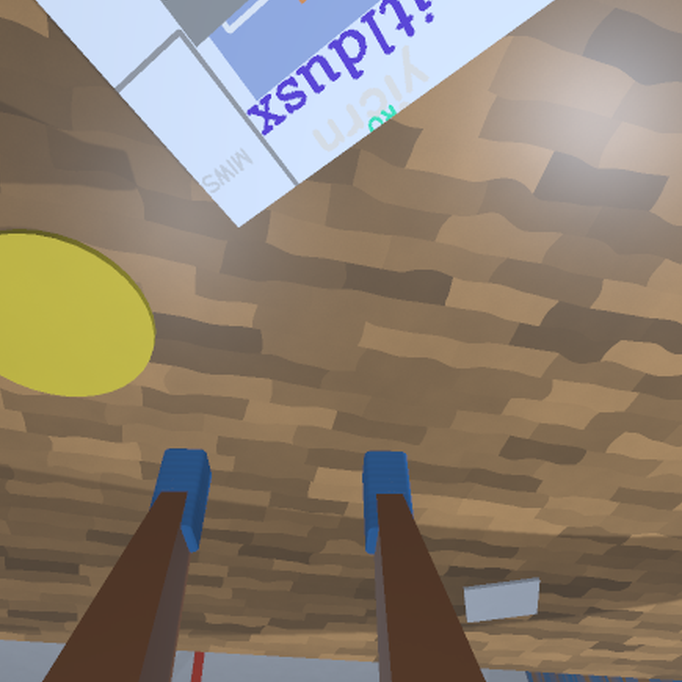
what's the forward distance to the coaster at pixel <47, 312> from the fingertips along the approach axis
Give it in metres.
0.108 metres
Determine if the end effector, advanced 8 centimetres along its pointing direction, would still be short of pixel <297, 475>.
Yes
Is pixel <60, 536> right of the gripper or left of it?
Left
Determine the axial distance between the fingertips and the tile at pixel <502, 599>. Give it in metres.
0.095 metres
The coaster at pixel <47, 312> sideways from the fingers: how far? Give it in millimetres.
Left 116 millimetres
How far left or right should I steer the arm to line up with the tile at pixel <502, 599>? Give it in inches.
Right 6.1 inches
